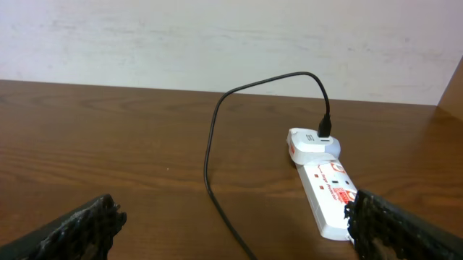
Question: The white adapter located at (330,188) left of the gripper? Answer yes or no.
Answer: No.

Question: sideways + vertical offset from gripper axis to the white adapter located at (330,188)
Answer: Right: 5.0 in and down: 4.8 in.

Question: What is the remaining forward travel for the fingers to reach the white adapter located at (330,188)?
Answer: 6.7 in.

